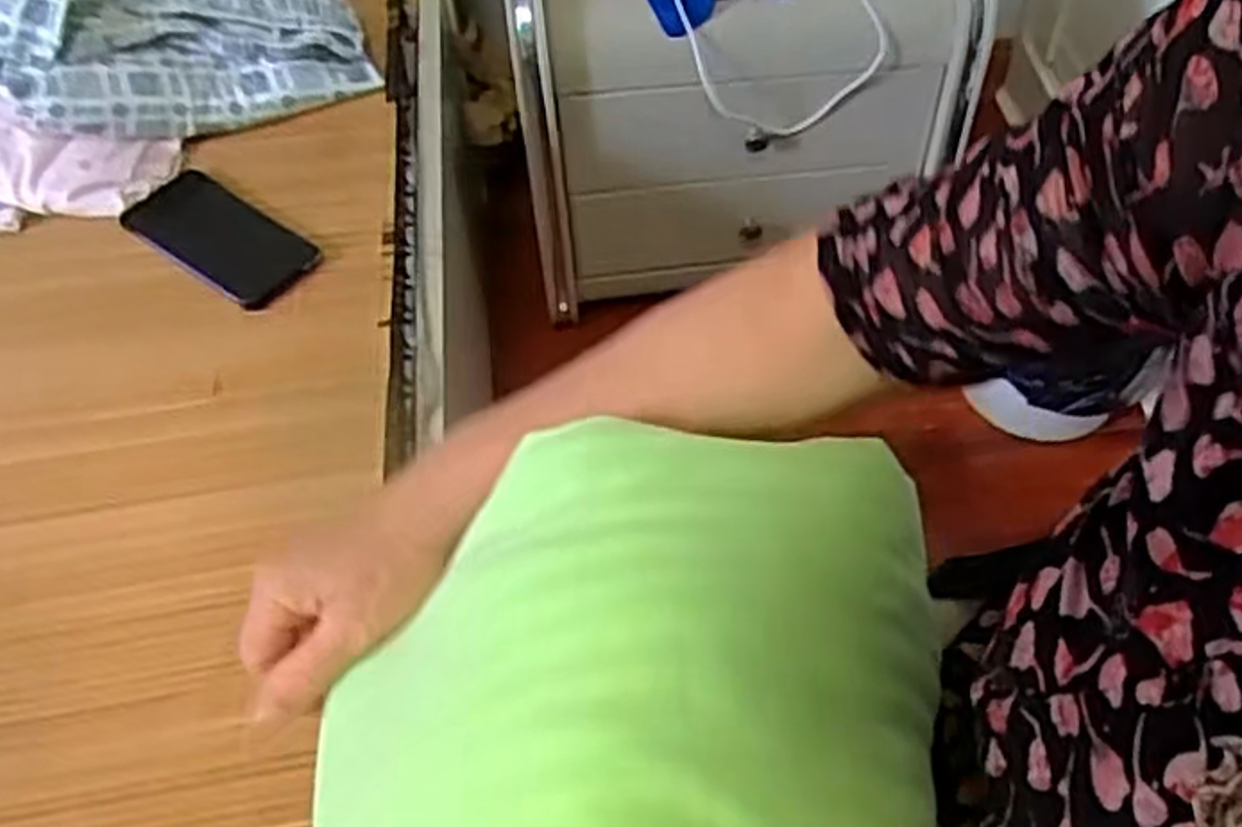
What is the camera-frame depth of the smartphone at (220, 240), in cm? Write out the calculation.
Edge pixels: (152, 192), (294, 286)
Actual size parallel to the image plane: about 13.6 cm
Apparent size = sqrt((294 - 152)^2 + (286 - 192)^2) = 170 px
Focal length: about 1110 px
Depth = focal length * actual size / apparent size = 1110 * 13.6 / 170 = 88.8 cm
